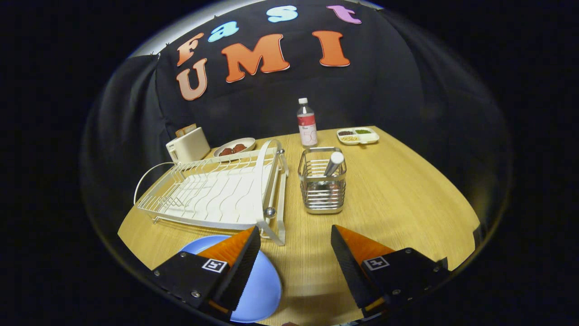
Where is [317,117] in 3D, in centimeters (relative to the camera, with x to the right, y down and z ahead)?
(11.7, -29.4, 69.4)

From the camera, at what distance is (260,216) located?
0.548 ft

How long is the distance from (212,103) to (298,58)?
21.35 inches

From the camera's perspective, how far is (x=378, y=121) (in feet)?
2.168

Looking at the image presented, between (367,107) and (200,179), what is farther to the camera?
(367,107)

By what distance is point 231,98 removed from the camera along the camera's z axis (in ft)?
2.179

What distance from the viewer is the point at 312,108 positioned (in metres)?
0.670

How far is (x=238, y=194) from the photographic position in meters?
0.345

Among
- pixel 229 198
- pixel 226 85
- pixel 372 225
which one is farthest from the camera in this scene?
pixel 226 85

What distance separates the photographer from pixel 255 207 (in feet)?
0.566

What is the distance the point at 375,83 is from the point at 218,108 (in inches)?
33.83

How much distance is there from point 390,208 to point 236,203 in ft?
1.082

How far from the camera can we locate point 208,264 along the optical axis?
6.1 centimetres

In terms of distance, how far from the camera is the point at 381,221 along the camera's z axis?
0.711ft

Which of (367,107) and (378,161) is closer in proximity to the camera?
(378,161)

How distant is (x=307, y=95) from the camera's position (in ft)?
2.078

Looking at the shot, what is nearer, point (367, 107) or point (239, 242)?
point (239, 242)

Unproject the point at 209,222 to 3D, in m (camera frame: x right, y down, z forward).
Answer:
(-0.134, 0.098, 0.193)

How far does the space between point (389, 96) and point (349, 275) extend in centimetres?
84.5

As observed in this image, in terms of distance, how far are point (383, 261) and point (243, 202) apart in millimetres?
312

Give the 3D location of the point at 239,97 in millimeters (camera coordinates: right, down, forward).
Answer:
(-289, -431, 659)

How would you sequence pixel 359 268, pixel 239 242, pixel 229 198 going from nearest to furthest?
pixel 359 268
pixel 239 242
pixel 229 198

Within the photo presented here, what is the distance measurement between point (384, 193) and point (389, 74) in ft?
2.365
